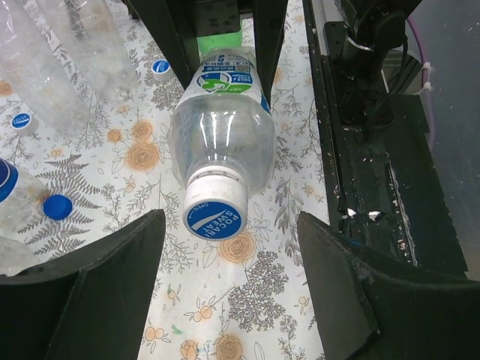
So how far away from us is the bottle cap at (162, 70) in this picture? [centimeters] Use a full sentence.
The bottle cap at (162, 70) appears at a camera distance of 43.2 cm.
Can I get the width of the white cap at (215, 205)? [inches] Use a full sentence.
The span of the white cap at (215, 205) from edge to edge is 1.1 in.
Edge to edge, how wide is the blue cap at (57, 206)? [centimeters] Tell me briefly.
The blue cap at (57, 206) is approximately 3.0 cm in width.
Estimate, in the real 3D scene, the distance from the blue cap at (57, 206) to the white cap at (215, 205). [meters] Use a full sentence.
The straight-line distance between the blue cap at (57, 206) and the white cap at (215, 205) is 0.307 m.
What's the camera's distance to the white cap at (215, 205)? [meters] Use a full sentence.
The z-distance from the camera to the white cap at (215, 205) is 0.126 m.
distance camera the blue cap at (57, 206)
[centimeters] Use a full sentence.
The distance from the camera to the blue cap at (57, 206) is 35.3 cm.
